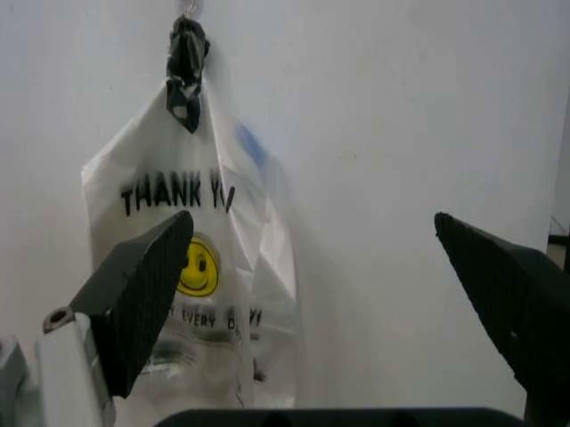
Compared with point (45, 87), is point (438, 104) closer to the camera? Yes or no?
yes

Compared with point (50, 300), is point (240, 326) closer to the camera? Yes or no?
yes

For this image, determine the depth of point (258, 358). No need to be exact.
16 in

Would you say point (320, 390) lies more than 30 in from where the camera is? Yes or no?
no

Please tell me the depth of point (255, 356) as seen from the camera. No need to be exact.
16 in

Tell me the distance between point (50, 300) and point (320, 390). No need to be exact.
18 in

